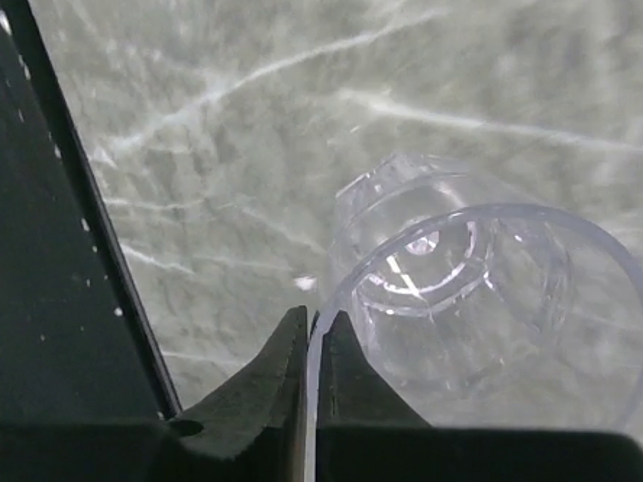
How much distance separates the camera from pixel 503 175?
23.5 cm

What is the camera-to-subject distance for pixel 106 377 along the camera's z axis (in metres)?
0.265

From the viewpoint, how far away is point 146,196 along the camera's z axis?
0.237 meters

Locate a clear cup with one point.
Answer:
[501, 297]

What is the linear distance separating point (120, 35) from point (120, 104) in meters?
0.026

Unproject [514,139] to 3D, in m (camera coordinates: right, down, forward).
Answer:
(0.079, -0.041, 0.230)

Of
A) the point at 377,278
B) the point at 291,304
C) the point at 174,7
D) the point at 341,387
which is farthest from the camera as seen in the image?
the point at 291,304

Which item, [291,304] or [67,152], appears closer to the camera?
[67,152]

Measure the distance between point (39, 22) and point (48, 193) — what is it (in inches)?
2.56

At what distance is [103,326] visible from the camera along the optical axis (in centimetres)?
25.6

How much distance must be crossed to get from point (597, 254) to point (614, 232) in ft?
0.039

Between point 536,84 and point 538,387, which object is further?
point 538,387

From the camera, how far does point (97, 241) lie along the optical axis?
242 millimetres

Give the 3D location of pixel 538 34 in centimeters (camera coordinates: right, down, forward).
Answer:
(8.3, -7.9, 21.5)

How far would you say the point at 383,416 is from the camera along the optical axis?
79 millimetres

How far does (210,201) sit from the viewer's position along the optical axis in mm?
238

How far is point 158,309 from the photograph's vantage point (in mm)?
256

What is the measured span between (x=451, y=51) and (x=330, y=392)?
0.548 ft
